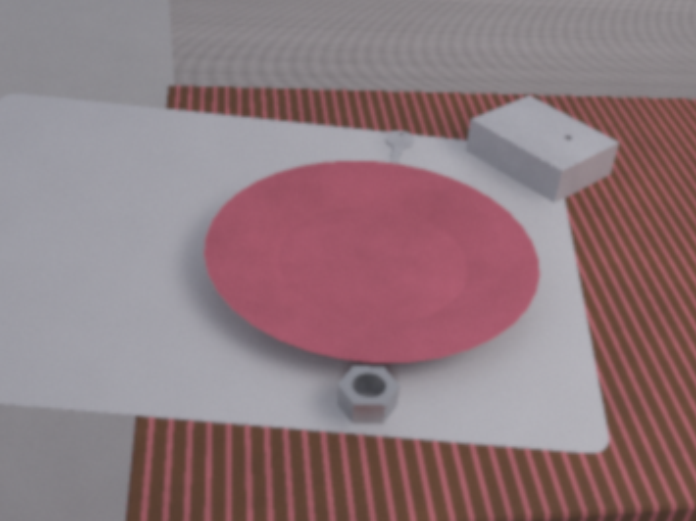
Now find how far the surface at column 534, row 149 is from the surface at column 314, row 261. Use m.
0.221
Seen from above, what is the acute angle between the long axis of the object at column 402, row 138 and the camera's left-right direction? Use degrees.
79
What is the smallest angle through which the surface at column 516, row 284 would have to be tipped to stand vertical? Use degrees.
80
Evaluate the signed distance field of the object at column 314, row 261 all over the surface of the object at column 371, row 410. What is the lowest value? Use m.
0.006
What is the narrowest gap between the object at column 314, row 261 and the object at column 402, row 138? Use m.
0.023
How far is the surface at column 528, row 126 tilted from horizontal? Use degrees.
0
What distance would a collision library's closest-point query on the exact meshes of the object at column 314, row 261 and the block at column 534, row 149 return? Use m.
0.058
